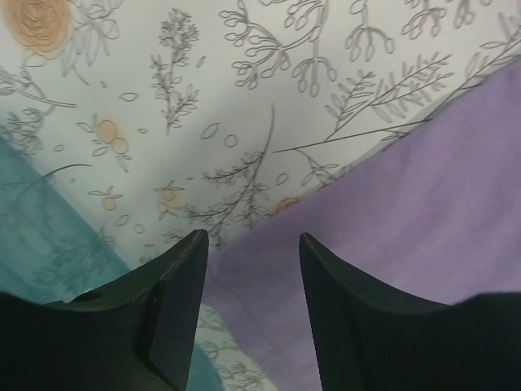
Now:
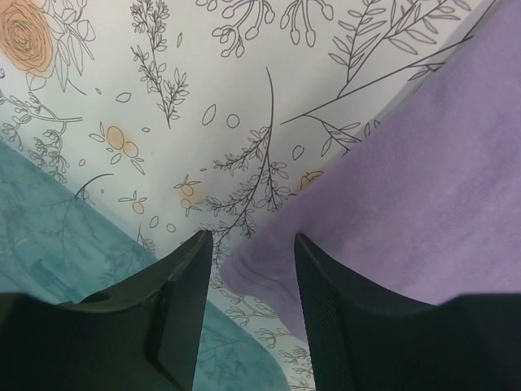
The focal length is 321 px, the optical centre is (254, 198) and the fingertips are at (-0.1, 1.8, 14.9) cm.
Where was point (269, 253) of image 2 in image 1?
[237, 266]
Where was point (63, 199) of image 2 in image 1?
[23, 181]
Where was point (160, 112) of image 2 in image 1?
[162, 118]
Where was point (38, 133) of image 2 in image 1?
[16, 109]
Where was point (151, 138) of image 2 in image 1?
[146, 139]
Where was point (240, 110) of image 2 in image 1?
[240, 133]
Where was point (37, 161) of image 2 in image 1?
[4, 136]
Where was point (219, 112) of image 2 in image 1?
[220, 130]
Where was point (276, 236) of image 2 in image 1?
[246, 250]
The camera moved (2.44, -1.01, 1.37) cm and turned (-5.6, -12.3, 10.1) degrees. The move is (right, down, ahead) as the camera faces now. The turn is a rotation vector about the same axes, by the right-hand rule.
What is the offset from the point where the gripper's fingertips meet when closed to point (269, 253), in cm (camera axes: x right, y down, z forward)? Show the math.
Match in image 1: (237, 266)
Lens distortion: small
Without the rotation = (237, 266) rotated by (5.6, 12.3, -10.1) degrees = (315, 230)
Shift in x = 315 - 269 = 46 px
Pixels from centre = 315 - 254 = 61 px
Depth = (focal length * move right - pixels from centre * move ahead) / shift = (321 * 2.44 - 61 * 1.37) / 46 = (783.24 - 83.57) / 46 = 699.67 / 46 = 15.2 cm
Right of the camera = (x - centre x) * depth / focal length = (269 - 254) * 15.2 / 321 = 0.7 cm
Down from the camera = (y - centre y) * depth / focal length = (253 - 198) * 15.2 / 321 = 2.6 cm
From the fingertips = (right, down, depth) - fingertips = (0.7, 2.6, 15.2) - (-0.1, 1.8, 14.9) = (0.8, 0.8, 0.3) cm
Between the fingers? yes
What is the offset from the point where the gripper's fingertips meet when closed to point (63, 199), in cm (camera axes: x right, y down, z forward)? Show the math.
Match in image 1: (23, 181)
Lens distortion: small
Without the rotation = (23, 181) rotated by (5.6, 12.3, -10.1) degrees = (112, 184)
Shift in x = 112 - 63 = 49 px
Pixels from centre = 112 - 254 = -142 px
Depth = (focal length * move right - pixels from centre * move ahead) / shift = (321 * 2.44 - (-142) * 1.37) / 49 = (783.24 - (-194.54)) / 49 = 977.78 / 49 = 20.0 cm
Right of the camera = (x - centre x) * depth / focal length = (63 - 254) * 20.0 / 321 = -11.9 cm
Down from the camera = (y - centre y) * depth / focal length = (199 - 198) * 20.0 / 321 = 0.1 cm
From the fingertips = (right, down, depth) - fingertips = (-11.9, 0.1, 20.0) - (-0.1, 1.8, 14.9) = (-11.8, -1.7, 5.1) cm
Between the fingers? no
